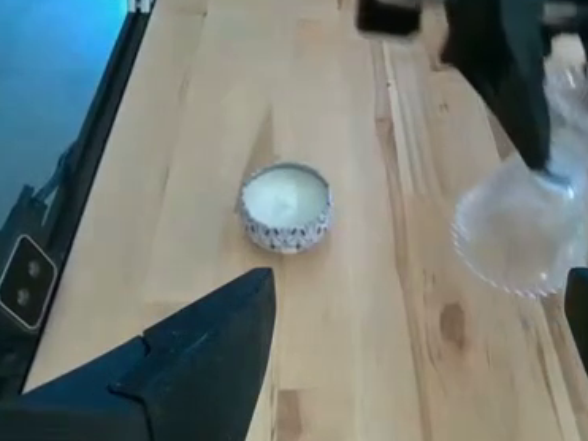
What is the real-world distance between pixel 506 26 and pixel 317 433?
232 mm

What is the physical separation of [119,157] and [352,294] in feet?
0.685

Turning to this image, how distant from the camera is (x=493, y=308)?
332mm

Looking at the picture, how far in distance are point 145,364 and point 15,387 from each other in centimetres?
28.9

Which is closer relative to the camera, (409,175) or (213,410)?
(213,410)

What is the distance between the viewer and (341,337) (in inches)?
12.80

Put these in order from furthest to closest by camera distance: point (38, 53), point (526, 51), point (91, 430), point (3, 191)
1. point (38, 53)
2. point (3, 191)
3. point (526, 51)
4. point (91, 430)

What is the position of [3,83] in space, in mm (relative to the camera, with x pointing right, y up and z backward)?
(-878, 425, -1729)

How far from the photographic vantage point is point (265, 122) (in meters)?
0.437

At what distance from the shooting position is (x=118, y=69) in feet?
1.567

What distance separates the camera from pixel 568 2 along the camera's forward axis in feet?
0.682

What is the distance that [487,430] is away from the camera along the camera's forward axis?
0.945 ft

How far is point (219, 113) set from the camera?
0.446 metres

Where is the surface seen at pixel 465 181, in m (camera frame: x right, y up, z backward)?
(0.138, 0.031, -0.397)

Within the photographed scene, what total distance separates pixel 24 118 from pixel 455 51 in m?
1.657

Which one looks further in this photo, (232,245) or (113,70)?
(113,70)

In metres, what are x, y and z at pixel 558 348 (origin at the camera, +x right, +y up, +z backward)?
(0.172, -0.084, -0.314)

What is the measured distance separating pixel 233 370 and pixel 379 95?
40.5 centimetres

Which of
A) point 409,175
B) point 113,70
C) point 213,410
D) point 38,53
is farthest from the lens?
point 38,53

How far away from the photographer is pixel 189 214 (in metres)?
0.384

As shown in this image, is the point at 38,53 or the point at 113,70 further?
the point at 38,53

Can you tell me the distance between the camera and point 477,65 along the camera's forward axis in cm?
21.9

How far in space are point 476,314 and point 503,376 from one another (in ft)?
0.141
